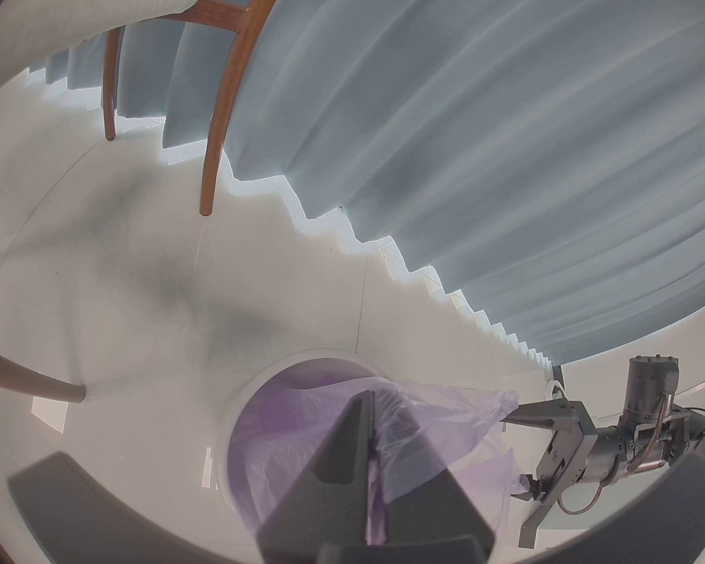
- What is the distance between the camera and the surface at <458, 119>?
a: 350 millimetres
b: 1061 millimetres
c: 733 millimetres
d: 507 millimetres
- a
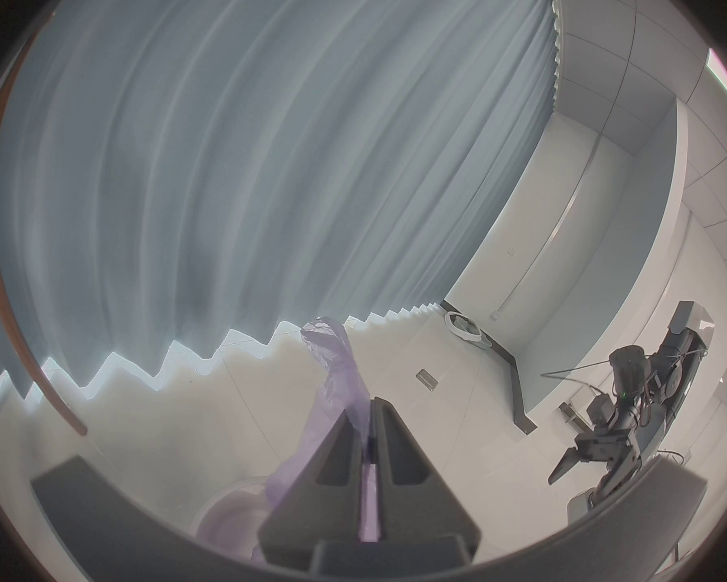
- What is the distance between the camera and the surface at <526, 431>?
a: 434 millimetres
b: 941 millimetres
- b
